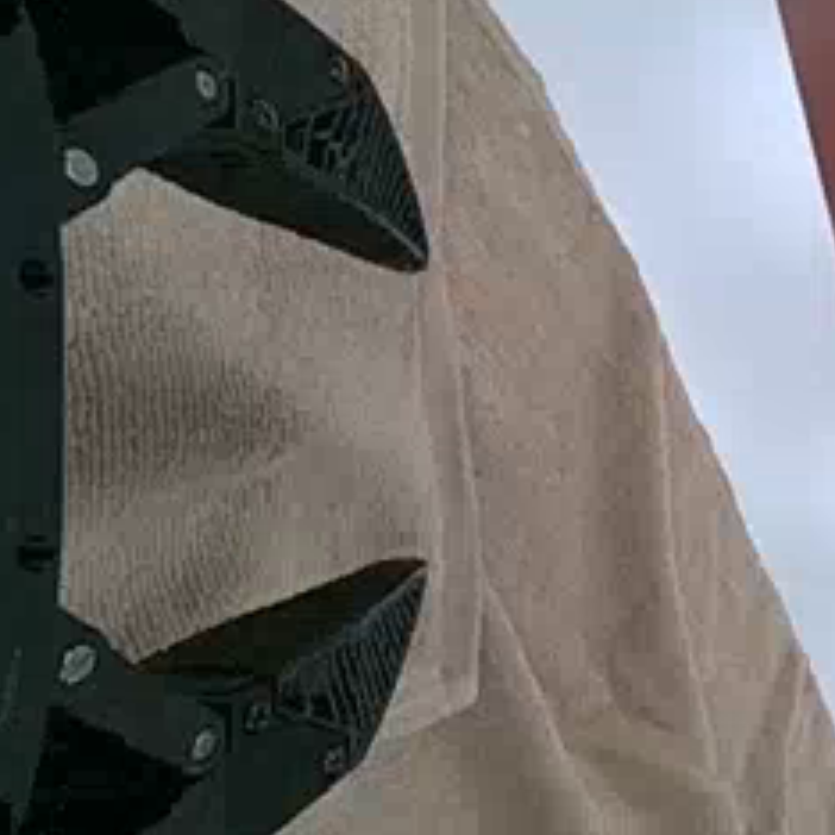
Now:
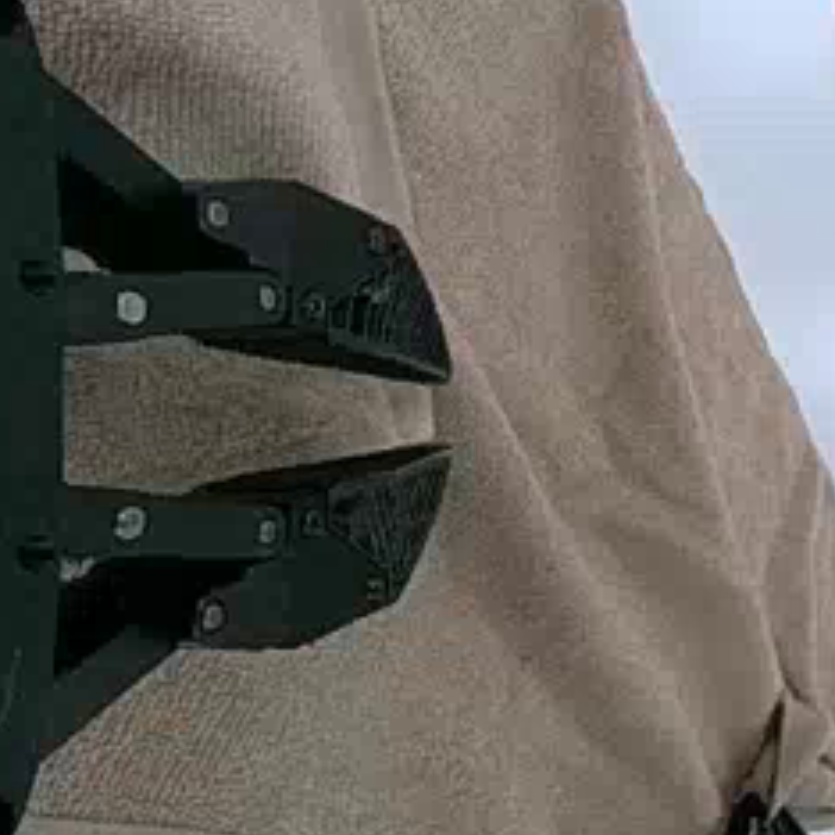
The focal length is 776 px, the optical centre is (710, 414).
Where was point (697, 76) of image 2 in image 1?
[720, 368]
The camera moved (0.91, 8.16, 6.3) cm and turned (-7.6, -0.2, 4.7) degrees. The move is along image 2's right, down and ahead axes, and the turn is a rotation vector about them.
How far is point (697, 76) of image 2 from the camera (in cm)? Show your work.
In image 1: (720, 368)
Lens distortion: small
Corrected for the turn = (720, 368) rotated by (7.6, 0.2, -4.7) degrees = (715, 263)
Parallax in y = 263 - 76 = 187 px
Pixels from centre = 263 - 414 = -151 px
Depth = (focal length · move down - pixels from centre · move ahead) / parallax = (776 · 8.16 - (-151) · 6.3) / 187 = (6332.16 - (-951.3)) / 187 = 7283.46 / 187 = 38.9 cm
